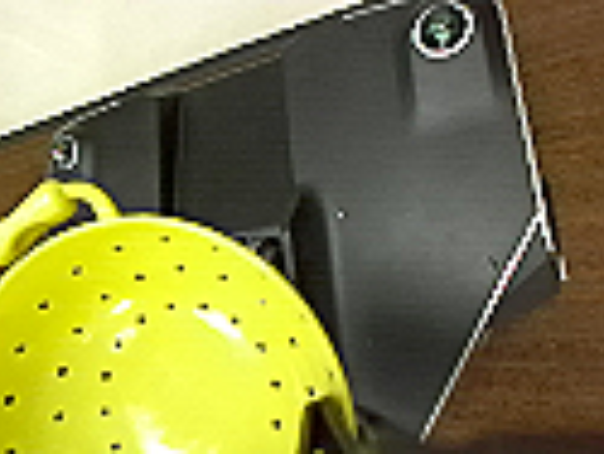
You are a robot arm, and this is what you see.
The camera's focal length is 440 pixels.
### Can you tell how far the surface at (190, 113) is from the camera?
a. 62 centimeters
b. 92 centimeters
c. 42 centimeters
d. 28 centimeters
a. 62 centimeters

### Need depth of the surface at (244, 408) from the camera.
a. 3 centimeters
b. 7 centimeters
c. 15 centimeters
c. 15 centimeters

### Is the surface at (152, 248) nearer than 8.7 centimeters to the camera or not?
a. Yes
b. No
b. No

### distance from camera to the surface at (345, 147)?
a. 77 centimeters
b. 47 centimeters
b. 47 centimeters

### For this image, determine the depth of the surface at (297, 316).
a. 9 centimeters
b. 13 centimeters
b. 13 centimeters

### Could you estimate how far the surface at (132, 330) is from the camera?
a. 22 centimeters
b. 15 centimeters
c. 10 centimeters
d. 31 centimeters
b. 15 centimeters

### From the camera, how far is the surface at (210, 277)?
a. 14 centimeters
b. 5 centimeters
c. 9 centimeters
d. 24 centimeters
a. 14 centimeters

